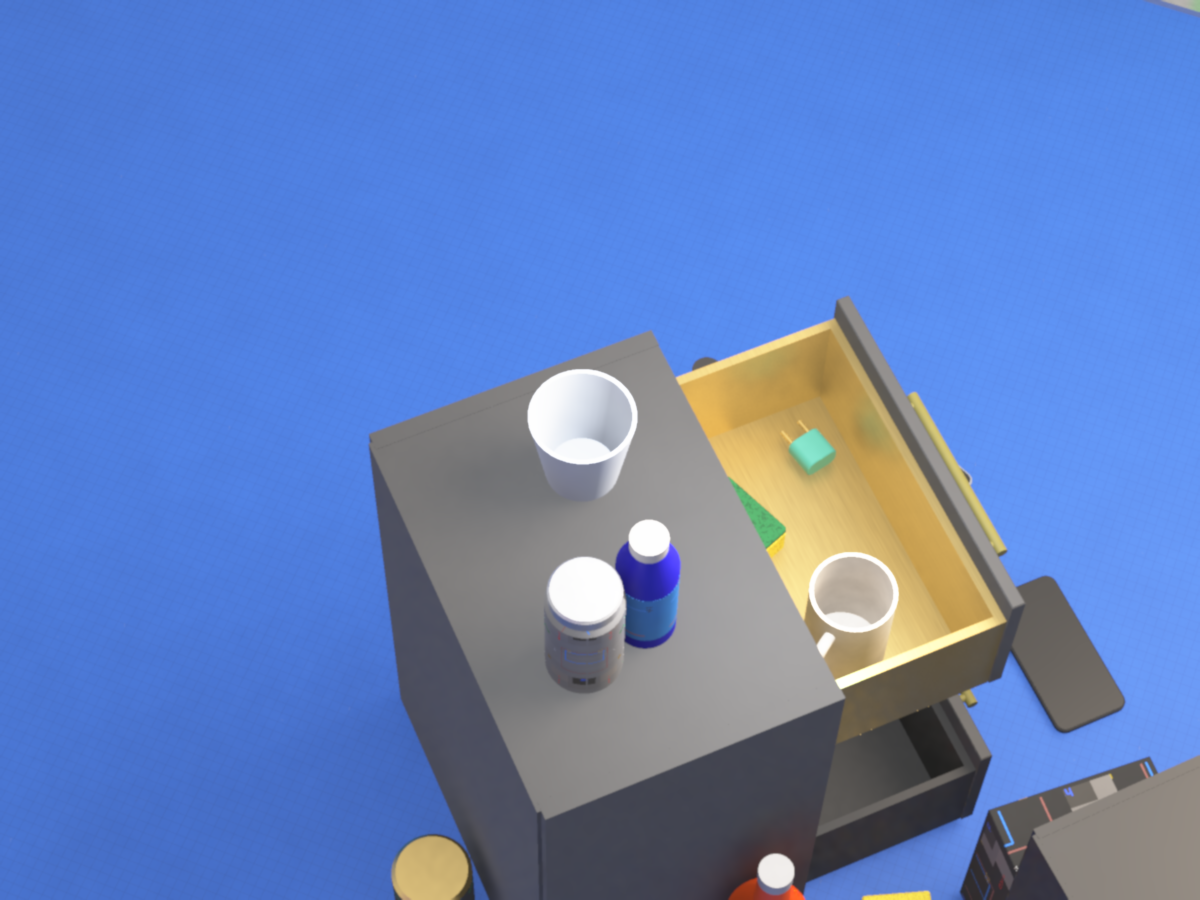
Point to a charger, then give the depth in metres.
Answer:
(810, 449), 2.422 metres

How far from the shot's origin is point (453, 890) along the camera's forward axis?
2.49m

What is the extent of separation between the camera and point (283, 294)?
2.93 meters

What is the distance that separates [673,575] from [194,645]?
793 millimetres

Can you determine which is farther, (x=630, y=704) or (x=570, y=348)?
(x=570, y=348)

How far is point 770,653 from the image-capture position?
216.9 cm

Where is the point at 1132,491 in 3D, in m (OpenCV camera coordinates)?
(0.548, 0.043, 2.824)

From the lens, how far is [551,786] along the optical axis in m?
2.11

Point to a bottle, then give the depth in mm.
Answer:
(649, 585), 2080 mm

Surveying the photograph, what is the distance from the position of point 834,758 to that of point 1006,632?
0.44 meters

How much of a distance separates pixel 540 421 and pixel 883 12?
43.44 inches

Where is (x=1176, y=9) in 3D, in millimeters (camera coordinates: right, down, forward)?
(658, -503, 3133)

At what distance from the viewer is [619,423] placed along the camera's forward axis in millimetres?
2216

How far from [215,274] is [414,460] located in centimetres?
76.4

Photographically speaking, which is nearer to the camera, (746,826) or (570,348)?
(746,826)

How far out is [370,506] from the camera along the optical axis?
2.81 m

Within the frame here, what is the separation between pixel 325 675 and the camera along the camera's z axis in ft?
8.90

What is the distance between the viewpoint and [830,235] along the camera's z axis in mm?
2977
